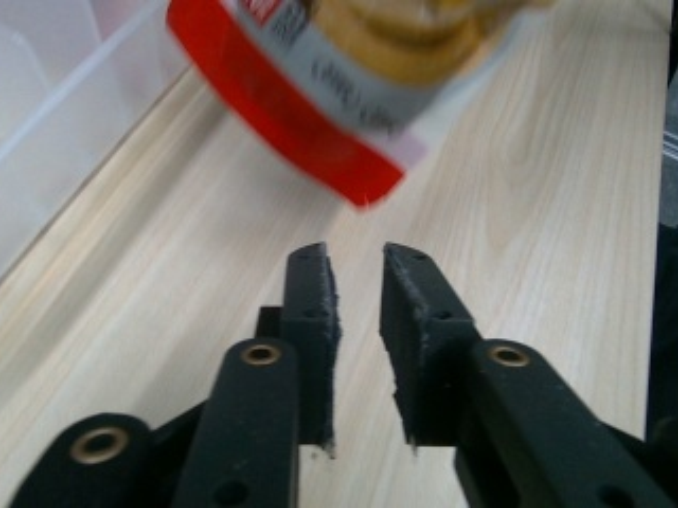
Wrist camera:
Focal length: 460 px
At what distance from the camera does the surface at x=596, y=259 appear?
[1] 655 mm
[2] 366 mm
[3] 205 mm
[4] 1172 mm

3

In this image, which is closer: the surface at x=166, y=483 or the surface at x=140, y=278?
[1] the surface at x=166, y=483
[2] the surface at x=140, y=278

1

What's the straight distance from the surface at x=380, y=466 over to the surface at x=140, y=278?
[1] 349 mm
[2] 192 mm
[3] 637 mm
[4] 105 mm

4

Please tell me the depth of the surface at x=445, y=261 as seen from the camera.
[1] 1828 mm
[2] 860 mm
[3] 190 mm
[4] 405 mm

3

How far into the scene is the surface at x=609, y=278, counting from the camera?
[1] 410 mm
[2] 202 mm

2

From where this photo was taken, how far away is the surface at x=77, y=168?
[1] 89 mm
[2] 162 mm
[3] 49 mm

2

Say the depth of the surface at x=380, y=466.
[1] 507 mm
[2] 275 mm
[3] 150 mm

3

